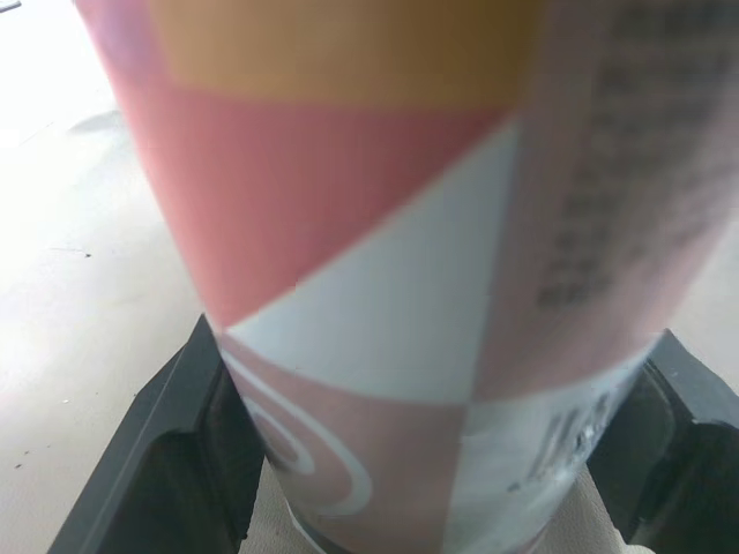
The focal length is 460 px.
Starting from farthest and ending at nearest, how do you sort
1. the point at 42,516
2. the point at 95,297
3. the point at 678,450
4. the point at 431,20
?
1. the point at 95,297
2. the point at 42,516
3. the point at 678,450
4. the point at 431,20

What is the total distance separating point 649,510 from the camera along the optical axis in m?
0.062

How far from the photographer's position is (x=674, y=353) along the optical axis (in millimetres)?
64

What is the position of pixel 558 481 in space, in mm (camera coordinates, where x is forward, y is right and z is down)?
(60, 25, 28)

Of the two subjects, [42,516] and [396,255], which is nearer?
[396,255]

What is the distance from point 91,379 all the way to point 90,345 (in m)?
0.011

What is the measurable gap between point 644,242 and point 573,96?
0.059 ft

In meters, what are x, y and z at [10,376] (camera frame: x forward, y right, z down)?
(0.109, -0.088, 0.025)

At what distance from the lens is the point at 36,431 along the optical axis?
97 mm

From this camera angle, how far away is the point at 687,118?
0.038 m

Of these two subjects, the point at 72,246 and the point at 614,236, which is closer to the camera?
the point at 614,236

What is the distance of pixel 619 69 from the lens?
0.115 feet

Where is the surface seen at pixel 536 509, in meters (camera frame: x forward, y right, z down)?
(0.062, 0.023, 0.032)

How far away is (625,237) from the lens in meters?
0.043

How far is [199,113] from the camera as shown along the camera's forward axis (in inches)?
1.59

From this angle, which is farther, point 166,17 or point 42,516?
point 42,516

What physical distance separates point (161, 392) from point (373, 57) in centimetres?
5.1

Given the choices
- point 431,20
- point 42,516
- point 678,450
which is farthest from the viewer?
point 42,516

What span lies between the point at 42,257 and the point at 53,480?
8.3cm

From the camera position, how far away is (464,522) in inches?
2.27

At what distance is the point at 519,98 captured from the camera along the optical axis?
1.38 inches

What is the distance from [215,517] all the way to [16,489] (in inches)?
2.11
